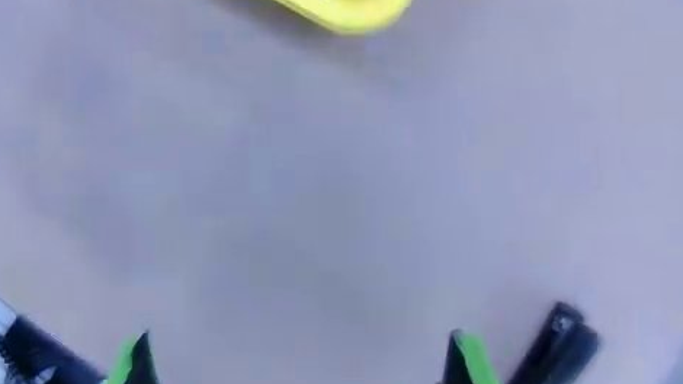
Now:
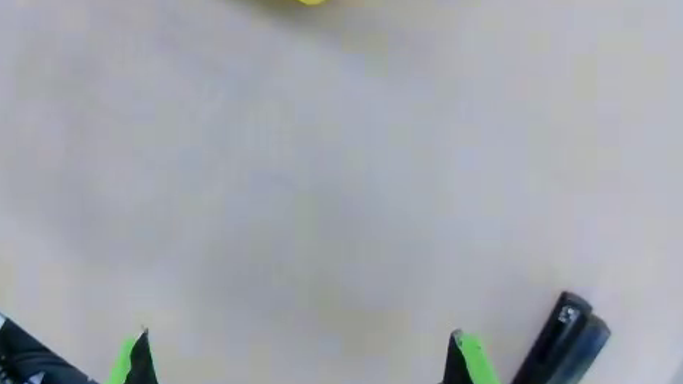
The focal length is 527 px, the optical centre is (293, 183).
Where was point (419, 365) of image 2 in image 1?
[421, 368]
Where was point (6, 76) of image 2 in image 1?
[27, 84]
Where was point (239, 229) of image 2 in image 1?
[255, 238]
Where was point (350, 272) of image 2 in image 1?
[359, 281]
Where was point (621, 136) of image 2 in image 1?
[617, 157]
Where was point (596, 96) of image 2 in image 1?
[595, 119]
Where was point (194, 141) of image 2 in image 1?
[213, 154]
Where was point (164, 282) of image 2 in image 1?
[183, 287]
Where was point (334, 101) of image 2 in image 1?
[349, 119]
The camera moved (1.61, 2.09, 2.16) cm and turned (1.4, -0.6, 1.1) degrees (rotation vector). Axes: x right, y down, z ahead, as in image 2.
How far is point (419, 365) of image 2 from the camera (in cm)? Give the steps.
Same point in image 1: (421, 368)
Lens distortion: too large to triangulate
Depth by eye: about 39.7 cm
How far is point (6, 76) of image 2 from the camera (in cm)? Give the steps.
Same point in image 1: (27, 84)
Lens distortion: too large to triangulate
Depth by eye: about 40.9 cm
